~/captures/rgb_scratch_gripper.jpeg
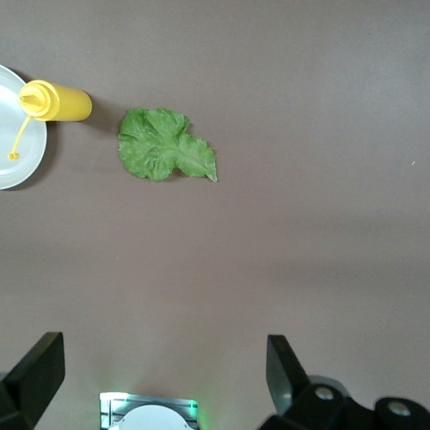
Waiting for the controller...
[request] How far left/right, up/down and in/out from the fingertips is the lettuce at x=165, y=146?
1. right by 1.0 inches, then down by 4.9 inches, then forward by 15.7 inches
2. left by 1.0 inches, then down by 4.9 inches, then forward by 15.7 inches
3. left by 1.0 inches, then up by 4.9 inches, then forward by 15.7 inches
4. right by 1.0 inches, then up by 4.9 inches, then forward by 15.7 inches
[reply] 3
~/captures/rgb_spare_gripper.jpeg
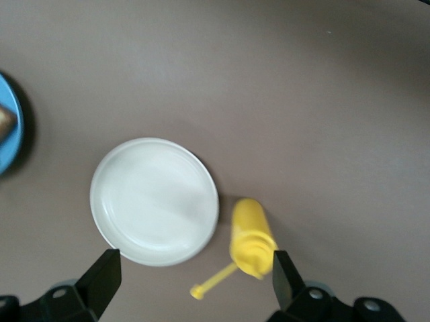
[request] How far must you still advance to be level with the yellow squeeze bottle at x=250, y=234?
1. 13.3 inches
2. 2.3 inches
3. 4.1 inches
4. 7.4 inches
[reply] 3
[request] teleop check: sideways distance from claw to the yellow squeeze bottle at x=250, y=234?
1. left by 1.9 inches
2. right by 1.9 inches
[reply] 2
